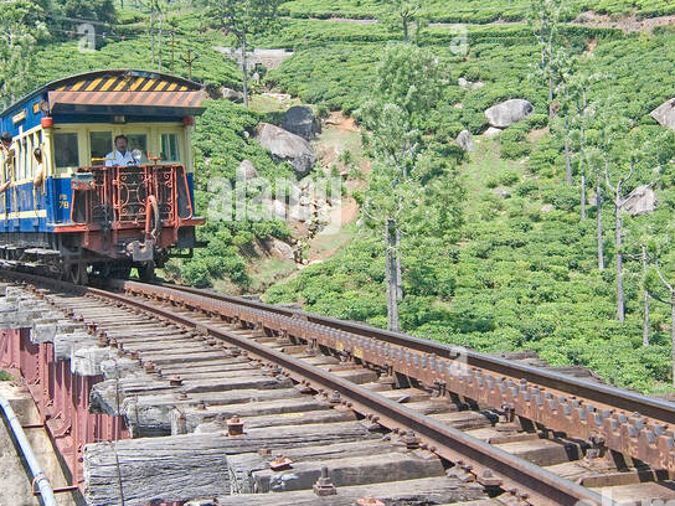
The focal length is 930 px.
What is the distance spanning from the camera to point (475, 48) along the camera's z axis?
69023mm

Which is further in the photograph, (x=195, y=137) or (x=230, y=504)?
(x=195, y=137)

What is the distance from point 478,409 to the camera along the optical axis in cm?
757

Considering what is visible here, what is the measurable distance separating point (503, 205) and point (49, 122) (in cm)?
3086

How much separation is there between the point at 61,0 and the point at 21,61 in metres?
32.9

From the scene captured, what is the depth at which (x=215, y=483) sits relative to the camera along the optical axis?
16.6 ft

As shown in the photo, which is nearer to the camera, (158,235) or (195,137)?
(158,235)

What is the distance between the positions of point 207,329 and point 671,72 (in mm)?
50674

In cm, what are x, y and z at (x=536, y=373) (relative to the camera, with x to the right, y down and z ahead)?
(172, 105, 823)

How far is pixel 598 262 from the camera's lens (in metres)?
34.8

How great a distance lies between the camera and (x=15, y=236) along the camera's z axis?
17.8 m

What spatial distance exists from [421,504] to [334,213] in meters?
41.9

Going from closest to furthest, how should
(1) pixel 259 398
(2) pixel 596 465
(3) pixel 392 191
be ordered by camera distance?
(2) pixel 596 465
(1) pixel 259 398
(3) pixel 392 191

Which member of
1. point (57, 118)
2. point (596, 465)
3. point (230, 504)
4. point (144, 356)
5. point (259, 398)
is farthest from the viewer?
point (57, 118)

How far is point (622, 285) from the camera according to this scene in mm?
29915

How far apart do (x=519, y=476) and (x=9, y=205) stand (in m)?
14.4

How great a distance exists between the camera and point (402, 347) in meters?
9.62

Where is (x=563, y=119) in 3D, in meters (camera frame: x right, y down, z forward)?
(10.75, -6.37, 45.30)

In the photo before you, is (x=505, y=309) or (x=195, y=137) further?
(x=195, y=137)

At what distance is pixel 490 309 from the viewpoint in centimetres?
3076

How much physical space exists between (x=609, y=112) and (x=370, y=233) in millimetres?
9756

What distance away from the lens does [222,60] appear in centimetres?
6854

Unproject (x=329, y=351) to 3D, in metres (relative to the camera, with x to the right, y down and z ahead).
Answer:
(-0.10, 1.08, 10.21)
